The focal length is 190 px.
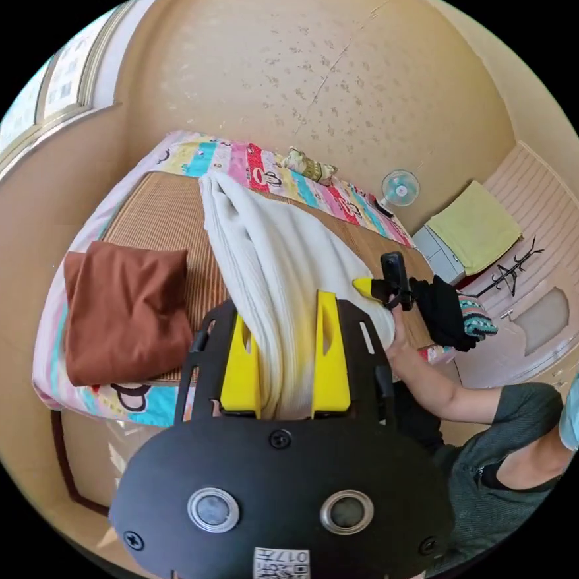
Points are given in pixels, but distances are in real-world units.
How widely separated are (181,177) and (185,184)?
7.3 cm

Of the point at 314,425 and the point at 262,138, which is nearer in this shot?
the point at 314,425

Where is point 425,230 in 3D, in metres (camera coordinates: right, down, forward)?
(1.877, -0.828, 2.117)

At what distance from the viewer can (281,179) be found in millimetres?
1040

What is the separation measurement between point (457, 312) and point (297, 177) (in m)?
1.334

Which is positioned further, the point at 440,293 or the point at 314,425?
the point at 440,293

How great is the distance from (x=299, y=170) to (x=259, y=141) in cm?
43.1

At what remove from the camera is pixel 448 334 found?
781mm

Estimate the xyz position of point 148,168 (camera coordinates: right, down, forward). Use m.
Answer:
(-0.686, -0.593, 0.639)

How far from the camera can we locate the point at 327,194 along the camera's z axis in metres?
1.266

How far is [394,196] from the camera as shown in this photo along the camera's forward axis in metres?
1.491

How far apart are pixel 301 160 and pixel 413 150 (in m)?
1.292

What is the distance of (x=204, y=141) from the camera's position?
38.92 inches

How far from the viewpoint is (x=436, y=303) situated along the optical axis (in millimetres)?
852

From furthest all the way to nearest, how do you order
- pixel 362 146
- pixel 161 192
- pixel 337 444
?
pixel 362 146
pixel 161 192
pixel 337 444

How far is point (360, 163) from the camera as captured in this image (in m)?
1.473

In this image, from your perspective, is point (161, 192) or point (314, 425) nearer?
point (314, 425)

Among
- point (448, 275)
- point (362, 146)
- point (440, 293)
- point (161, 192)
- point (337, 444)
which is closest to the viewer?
point (337, 444)

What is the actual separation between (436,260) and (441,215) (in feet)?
2.157

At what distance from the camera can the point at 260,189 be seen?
873 millimetres

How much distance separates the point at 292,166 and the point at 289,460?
1489 millimetres

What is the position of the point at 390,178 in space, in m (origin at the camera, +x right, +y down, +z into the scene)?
(0.943, -1.050, 1.430)

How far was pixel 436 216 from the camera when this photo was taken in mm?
1984
